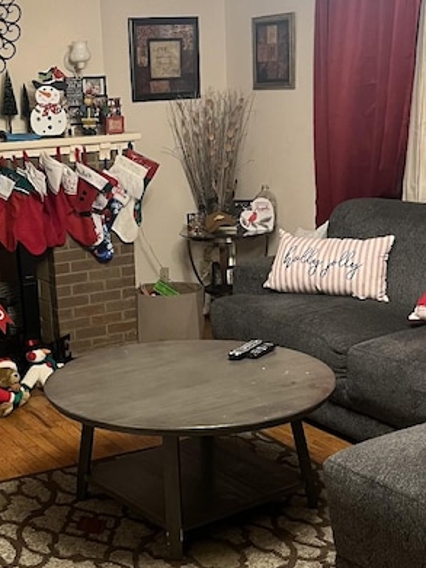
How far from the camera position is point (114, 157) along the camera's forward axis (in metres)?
4.66

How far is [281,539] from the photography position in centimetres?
265

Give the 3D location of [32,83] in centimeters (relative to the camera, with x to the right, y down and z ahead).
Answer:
(-91, -101, 451)

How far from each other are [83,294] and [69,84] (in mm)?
1078

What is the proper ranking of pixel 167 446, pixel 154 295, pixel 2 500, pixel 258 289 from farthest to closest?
1. pixel 154 295
2. pixel 258 289
3. pixel 2 500
4. pixel 167 446

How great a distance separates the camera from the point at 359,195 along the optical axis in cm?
444

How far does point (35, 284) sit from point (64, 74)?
1.07 m

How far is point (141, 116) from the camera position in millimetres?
5073

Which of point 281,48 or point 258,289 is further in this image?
point 281,48

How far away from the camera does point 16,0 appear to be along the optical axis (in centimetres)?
440

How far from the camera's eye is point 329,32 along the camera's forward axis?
14.6ft

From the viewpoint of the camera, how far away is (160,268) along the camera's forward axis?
5277 millimetres

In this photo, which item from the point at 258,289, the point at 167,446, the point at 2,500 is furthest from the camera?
the point at 258,289

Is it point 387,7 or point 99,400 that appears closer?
point 99,400

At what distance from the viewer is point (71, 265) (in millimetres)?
4475

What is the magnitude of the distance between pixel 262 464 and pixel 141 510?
50cm

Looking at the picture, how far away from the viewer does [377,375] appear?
3.10 metres

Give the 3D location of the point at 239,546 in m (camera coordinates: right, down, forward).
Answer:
(0.08, 0.77, 2.61)

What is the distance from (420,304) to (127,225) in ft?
5.72

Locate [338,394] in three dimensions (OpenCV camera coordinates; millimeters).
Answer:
(456, 408, 3337)

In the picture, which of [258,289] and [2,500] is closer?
[2,500]

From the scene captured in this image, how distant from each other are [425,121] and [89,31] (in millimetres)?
1765

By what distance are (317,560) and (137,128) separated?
3.11 meters
